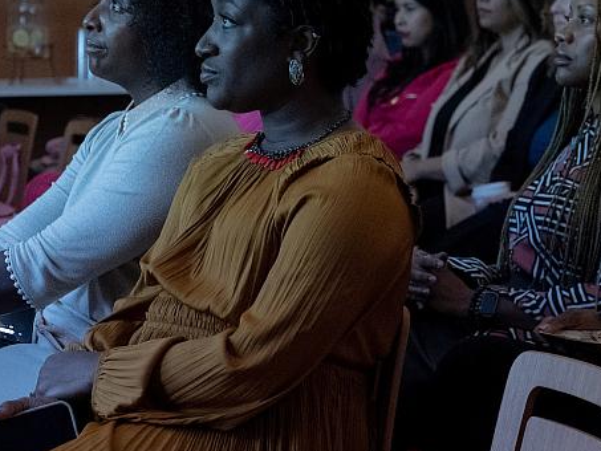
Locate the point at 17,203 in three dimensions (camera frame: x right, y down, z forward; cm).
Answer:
(-97, -7, 521)

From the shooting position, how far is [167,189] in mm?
2582

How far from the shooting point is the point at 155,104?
2.72m

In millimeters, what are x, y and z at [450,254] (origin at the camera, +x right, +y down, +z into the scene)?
(361, 68, 3706)

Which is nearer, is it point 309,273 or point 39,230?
point 309,273

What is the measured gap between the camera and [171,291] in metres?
2.20

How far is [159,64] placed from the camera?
9.12ft

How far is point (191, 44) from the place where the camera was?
2.79m

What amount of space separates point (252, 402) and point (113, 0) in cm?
103

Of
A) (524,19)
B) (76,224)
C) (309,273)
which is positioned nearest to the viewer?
(309,273)

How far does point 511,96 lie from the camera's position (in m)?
4.84

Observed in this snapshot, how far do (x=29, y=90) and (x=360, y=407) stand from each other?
208 inches

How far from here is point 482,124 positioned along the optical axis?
4.94 m

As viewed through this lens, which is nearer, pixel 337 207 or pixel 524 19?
pixel 337 207

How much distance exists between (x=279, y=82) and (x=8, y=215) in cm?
223

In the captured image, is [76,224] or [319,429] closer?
[319,429]

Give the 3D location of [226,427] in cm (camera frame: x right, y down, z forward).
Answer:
(-10, 27, 204)

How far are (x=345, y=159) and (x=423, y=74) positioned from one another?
353 centimetres

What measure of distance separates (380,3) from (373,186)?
5.79 meters

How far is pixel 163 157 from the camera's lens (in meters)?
2.58

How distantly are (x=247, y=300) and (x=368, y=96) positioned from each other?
3829mm

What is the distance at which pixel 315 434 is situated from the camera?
2082mm

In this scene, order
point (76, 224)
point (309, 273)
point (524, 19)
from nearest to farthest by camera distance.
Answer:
point (309, 273), point (76, 224), point (524, 19)
